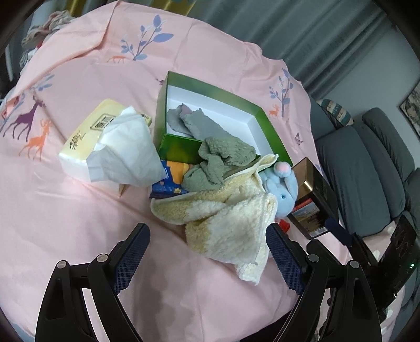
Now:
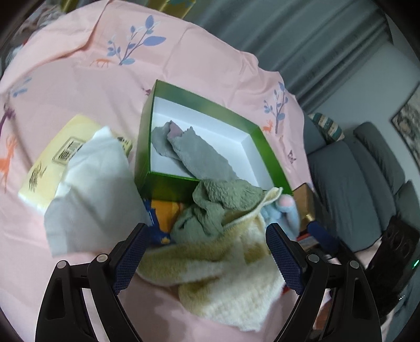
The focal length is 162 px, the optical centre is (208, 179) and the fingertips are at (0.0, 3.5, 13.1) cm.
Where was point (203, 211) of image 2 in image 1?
[206, 162]
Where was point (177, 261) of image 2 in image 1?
[185, 202]
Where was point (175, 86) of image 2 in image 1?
[186, 76]
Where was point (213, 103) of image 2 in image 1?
[220, 89]
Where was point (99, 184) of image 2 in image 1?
[127, 143]
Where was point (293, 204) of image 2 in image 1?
[291, 172]
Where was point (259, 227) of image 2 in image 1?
[256, 184]
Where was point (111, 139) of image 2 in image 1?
[136, 115]
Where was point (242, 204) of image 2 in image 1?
[237, 158]
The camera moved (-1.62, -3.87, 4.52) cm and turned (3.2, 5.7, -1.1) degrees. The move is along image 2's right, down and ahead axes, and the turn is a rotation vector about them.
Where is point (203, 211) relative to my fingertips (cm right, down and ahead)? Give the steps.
In image 1: (206, 162)
Lens distortion: small
Corrected for the turn = (206, 162) rotated by (-3.2, -5.7, 1.1) degrees = (190, 171)
Parallax in y = 171 − 211 = -40 px
Pixels from centre = 171 − 179 = -8 px
Depth = (focal length × move down − pixels from centre × move ahead) ÷ parallax = (162 × (-3.87) − (-8) × 4.52) ÷ (-40) = (-626.94 − (-36.16)) ÷ (-40) = -590.78 ÷ (-40) = 14.8 cm
Right of the camera = (x − centre x) × depth ÷ focal length = (203 − 208) × 14.8 ÷ 162 = -0.5 cm
Down from the camera = (y − centre y) × depth ÷ focal length = (211 − 179) × 14.8 ÷ 162 = 2.9 cm
From the fingertips = (right, down, depth) − fingertips = (-0.5, 2.9, 14.8) − (0.0, 3.5, 13.1) = (-0.5, -0.6, 1.7) cm
Is that point where the fingertips would close? no
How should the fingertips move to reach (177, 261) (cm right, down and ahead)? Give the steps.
In image 1: (185, 202)
Lens distortion: too large to triangulate
Depth ≈ 12.9 cm
Right of the camera ≈ -2.8 cm
Down from the camera ≈ 7.3 cm
From the fingertips = (right, down, depth) − fingertips = (-2.8, 7.3, 12.9) − (0.0, 3.5, 13.1) = (-2.8, 3.8, -0.2) cm
Is that point where the fingertips would close? no
